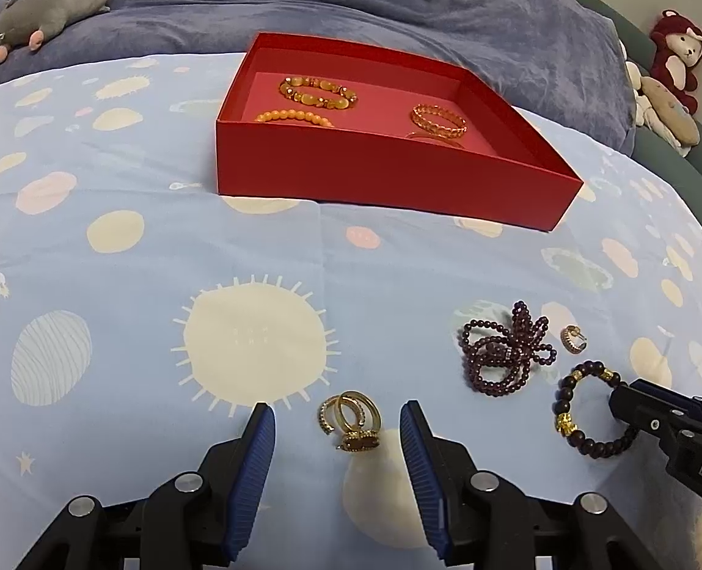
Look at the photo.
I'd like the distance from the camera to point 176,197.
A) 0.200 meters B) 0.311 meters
A) 0.200 meters
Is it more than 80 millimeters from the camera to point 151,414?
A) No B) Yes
B) Yes
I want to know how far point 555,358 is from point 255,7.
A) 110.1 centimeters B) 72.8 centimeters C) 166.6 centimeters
A) 110.1 centimeters
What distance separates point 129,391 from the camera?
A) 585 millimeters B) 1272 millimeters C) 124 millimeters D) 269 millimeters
C) 124 millimeters
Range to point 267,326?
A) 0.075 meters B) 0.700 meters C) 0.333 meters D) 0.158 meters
D) 0.158 meters
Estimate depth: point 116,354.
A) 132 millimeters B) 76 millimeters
A) 132 millimeters
